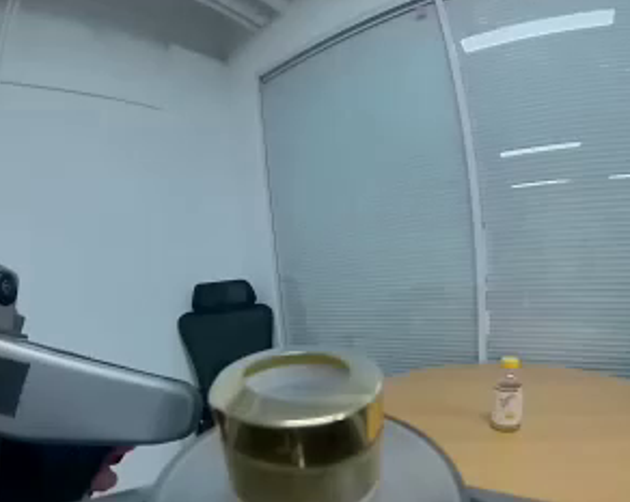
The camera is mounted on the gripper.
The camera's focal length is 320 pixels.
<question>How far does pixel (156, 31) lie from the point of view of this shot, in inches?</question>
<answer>Maybe 69.0in.</answer>
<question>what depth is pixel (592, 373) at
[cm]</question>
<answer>It's roughly 86.8cm from the lens.</answer>
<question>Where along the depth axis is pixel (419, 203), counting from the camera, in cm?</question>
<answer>The camera is 140.0cm from pixel (419, 203).</answer>
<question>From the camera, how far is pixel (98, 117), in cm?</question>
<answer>That's 145.3cm.</answer>
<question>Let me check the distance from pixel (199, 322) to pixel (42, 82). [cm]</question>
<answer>About 143.9cm apart.</answer>
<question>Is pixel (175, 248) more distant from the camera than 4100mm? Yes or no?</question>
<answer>No.</answer>
